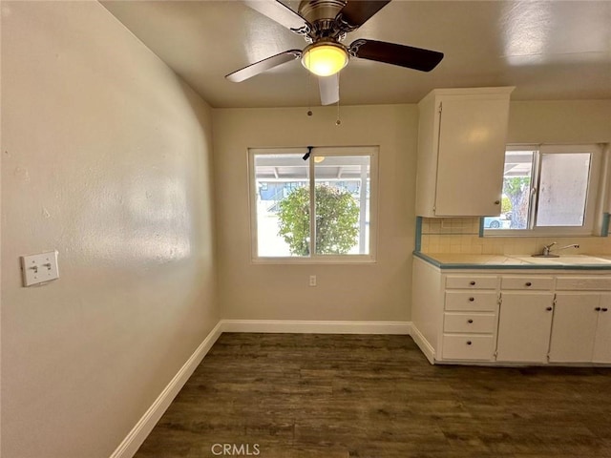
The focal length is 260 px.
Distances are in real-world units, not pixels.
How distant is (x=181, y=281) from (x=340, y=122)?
2.07 m

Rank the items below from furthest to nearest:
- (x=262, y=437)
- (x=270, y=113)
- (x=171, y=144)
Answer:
1. (x=270, y=113)
2. (x=171, y=144)
3. (x=262, y=437)

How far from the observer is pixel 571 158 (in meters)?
2.57

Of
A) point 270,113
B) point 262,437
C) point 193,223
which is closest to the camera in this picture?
point 262,437

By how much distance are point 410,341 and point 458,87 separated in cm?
241

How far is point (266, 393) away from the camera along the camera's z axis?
1.93 m

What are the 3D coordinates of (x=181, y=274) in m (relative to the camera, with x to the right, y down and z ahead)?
(-0.97, 0.36, 2.03)

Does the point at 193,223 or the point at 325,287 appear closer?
the point at 193,223

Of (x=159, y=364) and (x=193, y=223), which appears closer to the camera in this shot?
(x=159, y=364)

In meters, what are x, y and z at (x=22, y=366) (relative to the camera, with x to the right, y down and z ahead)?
(-1.01, 0.49, 0.93)

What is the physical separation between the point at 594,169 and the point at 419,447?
3055mm

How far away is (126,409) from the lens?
1.44 meters

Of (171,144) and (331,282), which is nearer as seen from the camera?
(171,144)

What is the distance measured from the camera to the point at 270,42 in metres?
1.57

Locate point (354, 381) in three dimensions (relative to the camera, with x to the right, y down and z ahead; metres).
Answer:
(0.39, 1.21, 2.06)

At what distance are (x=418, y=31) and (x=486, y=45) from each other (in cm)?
50

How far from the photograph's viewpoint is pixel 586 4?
127 cm

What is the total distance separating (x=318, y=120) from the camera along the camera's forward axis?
2637mm

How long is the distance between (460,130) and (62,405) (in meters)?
3.05

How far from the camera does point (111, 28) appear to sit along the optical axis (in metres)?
1.34

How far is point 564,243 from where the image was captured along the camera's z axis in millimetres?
2588

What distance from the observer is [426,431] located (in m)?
1.62

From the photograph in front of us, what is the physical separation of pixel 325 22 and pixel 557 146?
2.79m
